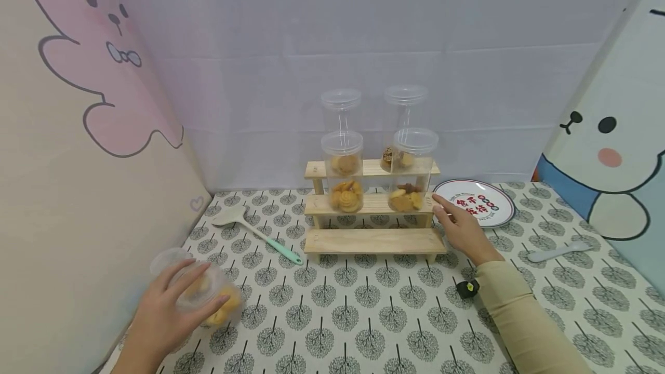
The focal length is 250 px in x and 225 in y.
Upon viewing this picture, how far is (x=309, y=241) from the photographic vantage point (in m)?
0.548

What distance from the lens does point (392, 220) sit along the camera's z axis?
0.645 meters

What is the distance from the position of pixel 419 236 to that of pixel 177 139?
67.3 cm

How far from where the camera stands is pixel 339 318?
1.521 ft

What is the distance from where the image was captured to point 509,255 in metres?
0.536

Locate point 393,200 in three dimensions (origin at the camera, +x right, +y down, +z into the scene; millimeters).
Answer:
(125, 31, 520)

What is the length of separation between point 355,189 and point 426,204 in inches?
6.17

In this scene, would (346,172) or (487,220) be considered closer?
(346,172)

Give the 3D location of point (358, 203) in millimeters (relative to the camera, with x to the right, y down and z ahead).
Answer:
(50, 38, 516)

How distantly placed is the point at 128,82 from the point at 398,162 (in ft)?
1.950

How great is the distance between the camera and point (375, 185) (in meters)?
0.772

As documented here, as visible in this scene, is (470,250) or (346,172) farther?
(346,172)

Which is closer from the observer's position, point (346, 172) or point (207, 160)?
point (346, 172)

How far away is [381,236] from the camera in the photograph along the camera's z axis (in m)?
0.542

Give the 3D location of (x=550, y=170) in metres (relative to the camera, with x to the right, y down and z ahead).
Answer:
(0.599, -0.050, 0.684)

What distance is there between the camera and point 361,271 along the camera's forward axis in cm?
53.8

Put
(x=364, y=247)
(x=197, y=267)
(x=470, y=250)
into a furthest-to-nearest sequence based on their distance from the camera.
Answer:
(x=364, y=247), (x=470, y=250), (x=197, y=267)

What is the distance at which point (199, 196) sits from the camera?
0.730m

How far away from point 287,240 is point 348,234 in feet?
0.536

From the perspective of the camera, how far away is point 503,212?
628 mm

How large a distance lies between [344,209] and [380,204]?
0.084 metres

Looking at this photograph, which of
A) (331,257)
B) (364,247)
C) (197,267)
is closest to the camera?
(197,267)

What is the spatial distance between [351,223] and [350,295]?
8.04 inches
